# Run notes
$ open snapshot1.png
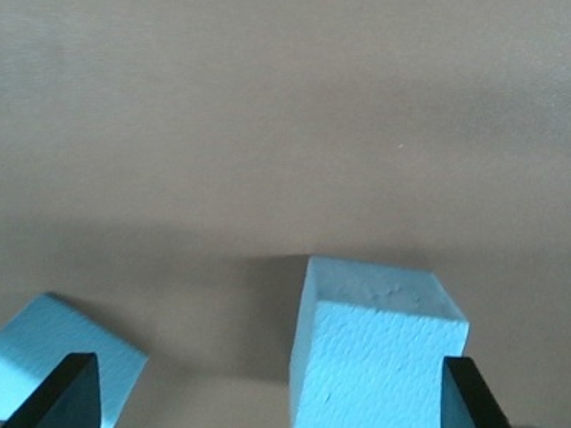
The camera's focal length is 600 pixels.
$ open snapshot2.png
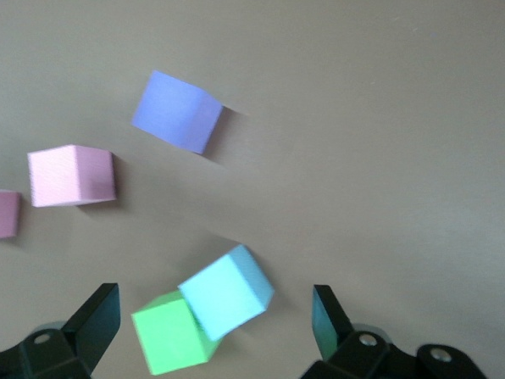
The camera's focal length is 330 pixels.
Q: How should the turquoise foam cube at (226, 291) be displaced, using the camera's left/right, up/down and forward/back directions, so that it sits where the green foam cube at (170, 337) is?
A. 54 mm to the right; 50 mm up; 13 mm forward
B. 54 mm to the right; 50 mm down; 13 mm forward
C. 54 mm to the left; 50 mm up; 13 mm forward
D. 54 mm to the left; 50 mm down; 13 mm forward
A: D.
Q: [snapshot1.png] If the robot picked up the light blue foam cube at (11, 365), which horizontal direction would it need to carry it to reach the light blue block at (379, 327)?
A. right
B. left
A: A.
